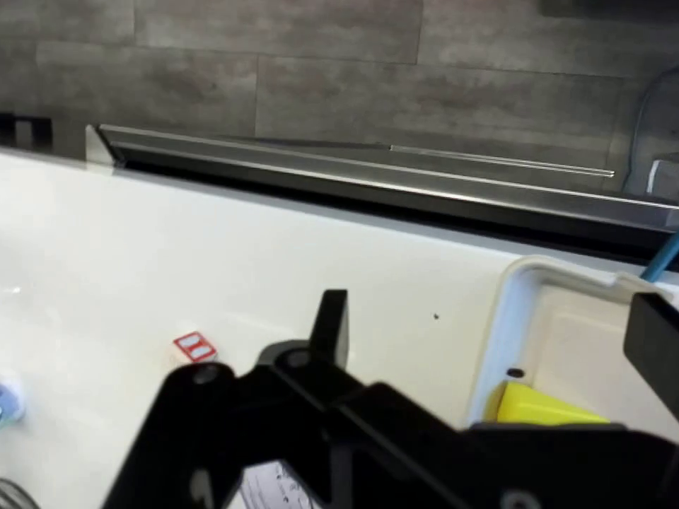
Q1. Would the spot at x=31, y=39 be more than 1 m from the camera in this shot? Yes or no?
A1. yes

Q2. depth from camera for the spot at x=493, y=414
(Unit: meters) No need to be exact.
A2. ~0.33 m

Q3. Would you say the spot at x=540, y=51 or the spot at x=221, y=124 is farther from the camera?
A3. the spot at x=221, y=124

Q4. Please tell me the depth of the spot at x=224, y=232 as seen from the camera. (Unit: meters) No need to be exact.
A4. ~0.46 m

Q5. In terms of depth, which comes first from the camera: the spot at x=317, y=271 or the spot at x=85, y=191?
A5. the spot at x=317, y=271

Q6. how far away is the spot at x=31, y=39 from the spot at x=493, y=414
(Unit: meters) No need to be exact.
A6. ~2.18 m

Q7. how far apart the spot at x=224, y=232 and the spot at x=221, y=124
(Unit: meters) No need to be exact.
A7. ~1.23 m

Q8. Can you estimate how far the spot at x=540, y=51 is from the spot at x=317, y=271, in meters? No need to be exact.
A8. ~0.97 m

